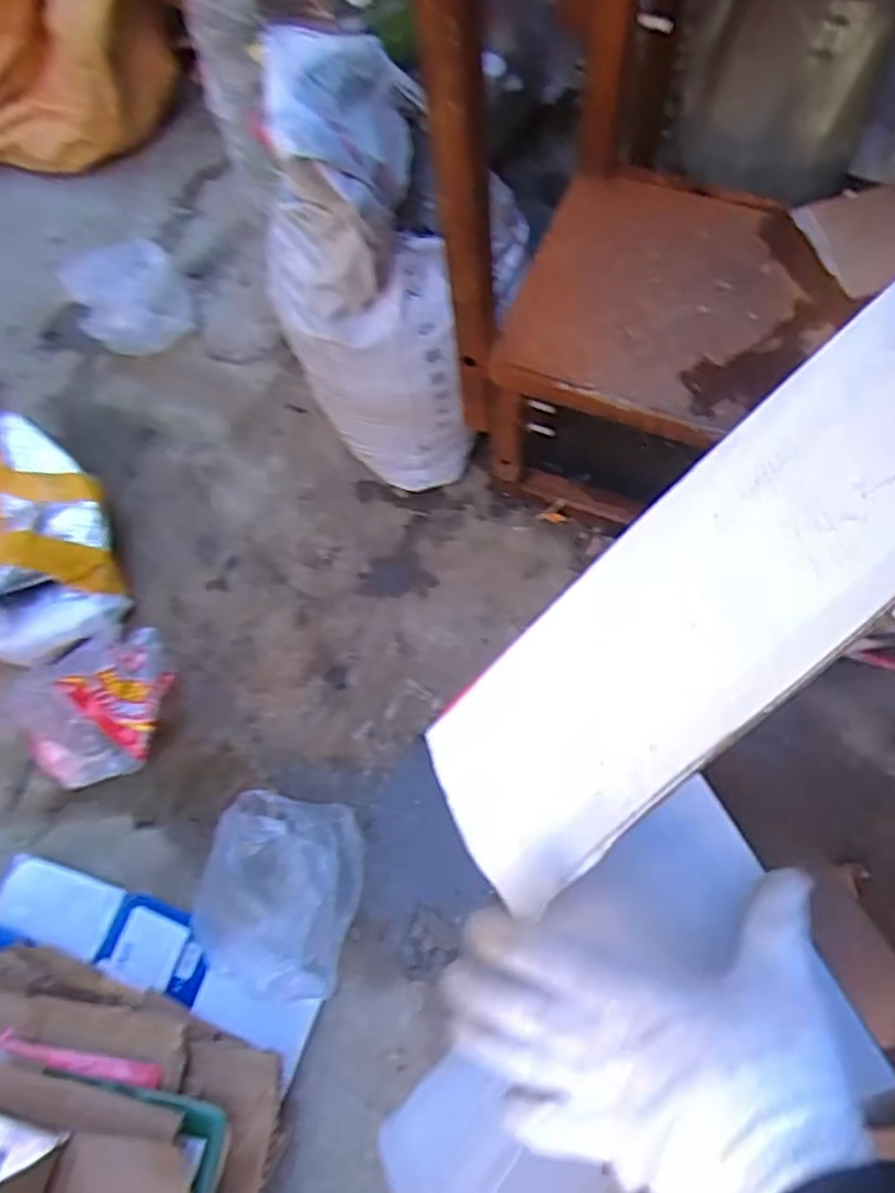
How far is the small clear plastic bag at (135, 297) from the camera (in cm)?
132.1
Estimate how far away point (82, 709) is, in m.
0.971
